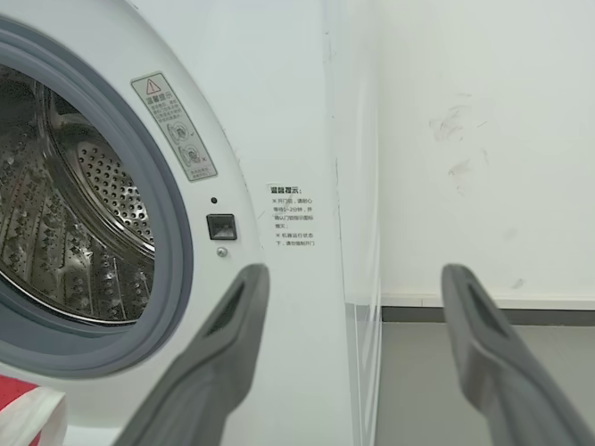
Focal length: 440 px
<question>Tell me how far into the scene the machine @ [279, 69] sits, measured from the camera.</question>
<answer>12 in</answer>
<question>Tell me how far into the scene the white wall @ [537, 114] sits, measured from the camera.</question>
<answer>32 in</answer>
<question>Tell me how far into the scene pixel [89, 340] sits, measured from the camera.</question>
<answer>20 in</answer>
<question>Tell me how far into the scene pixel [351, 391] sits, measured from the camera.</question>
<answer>15 in</answer>
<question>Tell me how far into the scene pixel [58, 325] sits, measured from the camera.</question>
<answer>22 in</answer>
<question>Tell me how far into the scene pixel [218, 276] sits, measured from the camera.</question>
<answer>15 in</answer>
